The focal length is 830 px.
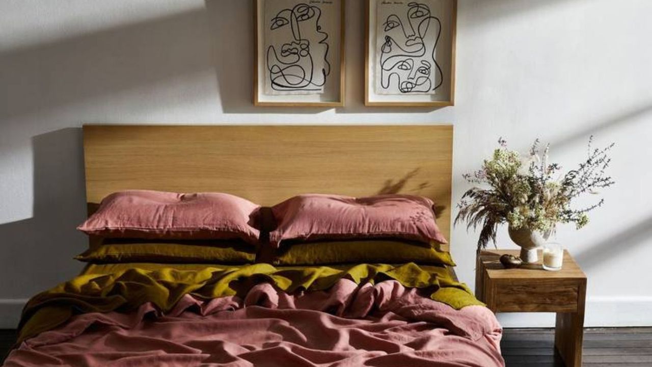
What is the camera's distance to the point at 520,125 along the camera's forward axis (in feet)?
12.8

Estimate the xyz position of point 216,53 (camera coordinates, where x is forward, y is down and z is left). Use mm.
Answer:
(3818, -594, 501)

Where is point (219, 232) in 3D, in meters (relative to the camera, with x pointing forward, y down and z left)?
(3.48, 0.21, 0.45)

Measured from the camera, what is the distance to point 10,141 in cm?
390

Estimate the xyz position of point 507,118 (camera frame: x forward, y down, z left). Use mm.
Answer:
(3889, -305, -847)

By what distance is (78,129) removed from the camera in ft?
12.7

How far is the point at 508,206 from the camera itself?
3479mm

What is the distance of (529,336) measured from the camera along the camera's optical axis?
3939mm

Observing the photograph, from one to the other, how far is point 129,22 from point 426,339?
2052mm

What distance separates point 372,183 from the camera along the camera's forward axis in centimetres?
387

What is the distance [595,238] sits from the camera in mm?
4012

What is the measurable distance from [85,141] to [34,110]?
0.30 metres

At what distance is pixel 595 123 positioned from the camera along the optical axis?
3904mm

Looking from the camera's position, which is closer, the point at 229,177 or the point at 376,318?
the point at 376,318

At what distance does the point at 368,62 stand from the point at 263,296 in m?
1.31

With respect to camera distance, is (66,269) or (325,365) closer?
(325,365)

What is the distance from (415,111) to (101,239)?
1552mm

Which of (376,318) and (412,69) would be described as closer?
(376,318)

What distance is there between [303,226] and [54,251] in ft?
4.39

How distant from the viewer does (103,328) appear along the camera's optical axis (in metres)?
2.82

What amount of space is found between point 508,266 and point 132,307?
1.57 meters
